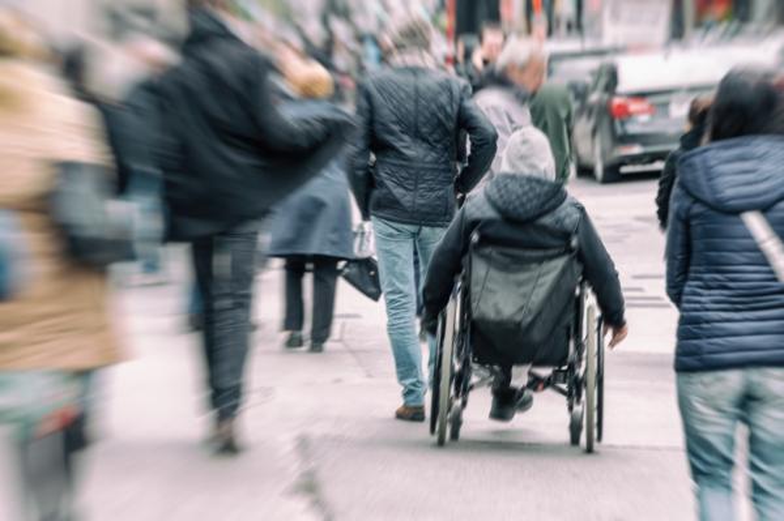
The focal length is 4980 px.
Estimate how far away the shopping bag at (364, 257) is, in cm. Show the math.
Endpoints: (362, 222), (375, 301)
Real span ≈ 42.8 cm
Span in pixels = √((375 − 362)² + (301 − 222)²) = 80 px
Distance = focal length × real span ÷ span in pixels = 4980 × 42.8 ÷ 80 = 2664.3 cm
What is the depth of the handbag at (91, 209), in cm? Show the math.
Endpoints: (62, 162), (104, 270)
Real span ≈ 34.8 cm
Span in pixels = √((104 − 62)² + (270 − 162)²) = 116 px
Distance = focal length × real span ÷ span in pixels = 4980 × 34.8 ÷ 116 = 1494.0 cm
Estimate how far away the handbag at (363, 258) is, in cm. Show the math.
Endpoints: (363, 222), (375, 302)
Real span ≈ 43.0 cm
Span in pixels = √((375 − 363)² + (302 − 222)²) = 81 px
Distance = focal length × real span ÷ span in pixels = 4980 × 43.0 ÷ 81 = 2643.7 cm
